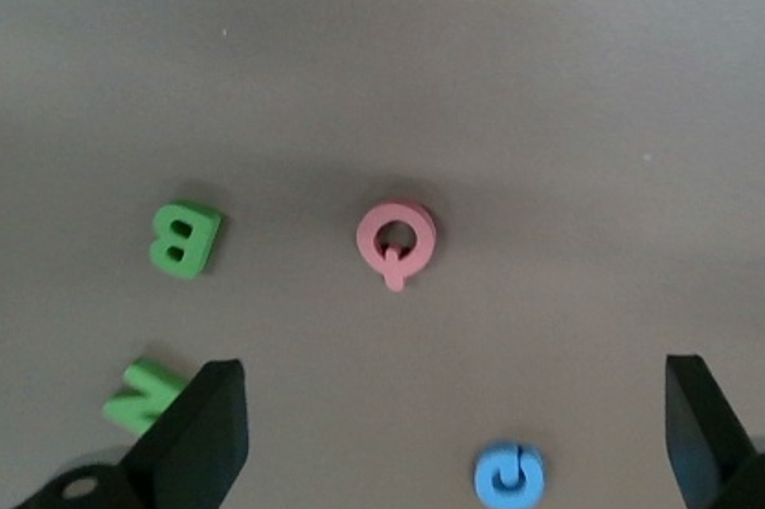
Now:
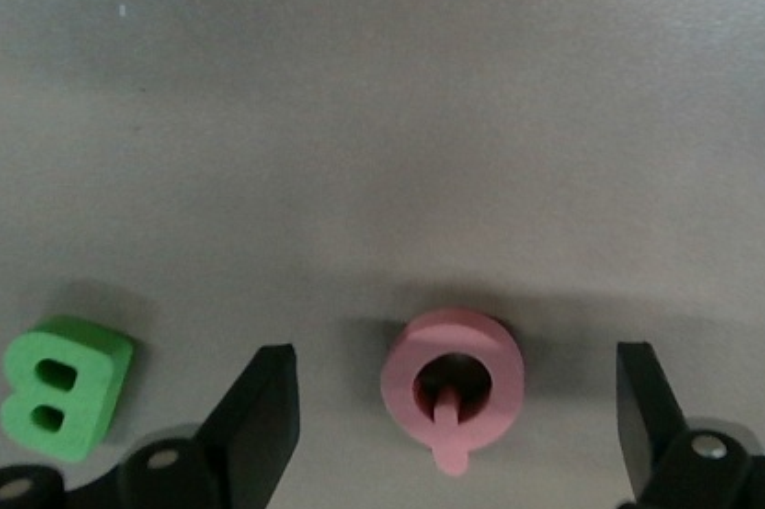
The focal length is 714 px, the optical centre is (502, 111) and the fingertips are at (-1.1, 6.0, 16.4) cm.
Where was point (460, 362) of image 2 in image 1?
[401, 226]
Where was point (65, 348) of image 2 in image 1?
[186, 214]
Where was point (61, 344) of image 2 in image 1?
[185, 212]
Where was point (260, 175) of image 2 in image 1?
[294, 122]
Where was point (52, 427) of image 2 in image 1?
[177, 258]
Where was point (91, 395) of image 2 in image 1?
[199, 241]
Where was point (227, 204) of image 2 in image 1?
[276, 138]
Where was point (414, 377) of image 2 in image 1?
[375, 232]
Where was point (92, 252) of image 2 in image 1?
[201, 163]
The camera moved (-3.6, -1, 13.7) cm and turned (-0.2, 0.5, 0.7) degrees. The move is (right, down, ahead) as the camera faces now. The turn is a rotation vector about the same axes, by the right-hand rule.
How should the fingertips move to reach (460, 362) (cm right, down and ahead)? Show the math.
In image 1: (401, 226)
Lens distortion: small
Without the rotation = (401, 226) rotated by (0.2, -0.5, -0.7) degrees = (396, 225)
Parallax in y = 225 - 362 = -137 px
Pixels from centre = 225 - 111 = 114 px
Depth = (focal length * move down - pixels from centre * move ahead) / parallax = (714 * (-1) - 114 * 13.7) / (-137) = (-714 - 1561.8) / (-137) = -2275.8 / (-137) = 16.6 cm
Right of the camera = (x - centre x) * depth / focal length = (460 - 502) * 16.6 / 714 = -1.0 cm
Down from the camera = (y - centre y) * depth / focal length = (362 - 111) * 16.6 / 714 = 5.8 cm
Offset = (right, down, depth) - fingertips = (-1.0, 5.8, 16.6) - (-1.1, 6.0, 16.4) = (0.1, -0.2, 0.2) cm
Between the fingers? yes
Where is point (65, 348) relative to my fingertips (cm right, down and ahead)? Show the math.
In image 1: (186, 214)
Lens distortion: small
Without the rotation = (186, 214) rotated by (0.2, -0.5, -0.7) degrees = (180, 216)
Parallax in y = 216 - 348 = -132 px
Pixels from centre = 216 - 111 = 105 px
Depth = (focal length * move down - pixels from centre * move ahead) / parallax = (714 * (-1) - 105 * 13.7) / (-132) = (-714 - 1438.5) / (-132) = -2152.5 / (-132) = 16.3 cm
Right of the camera ~ -10.1 cm
Down from the camera ~ 5.5 cm
Offset = (right, down, depth) - fingertips = (-10.1, 5.5, 16.3) - (-1.1, 6.0, 16.4) = (-9.0, -0.5, -0.1) cm
Between the fingers? no
